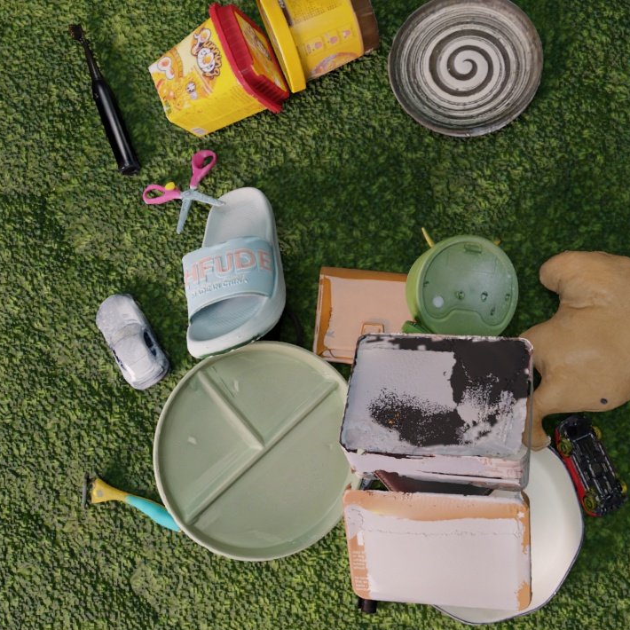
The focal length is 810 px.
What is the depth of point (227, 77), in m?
0.889
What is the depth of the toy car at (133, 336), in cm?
94.9
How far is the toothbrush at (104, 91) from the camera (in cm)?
100.4
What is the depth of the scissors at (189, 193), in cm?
95.4
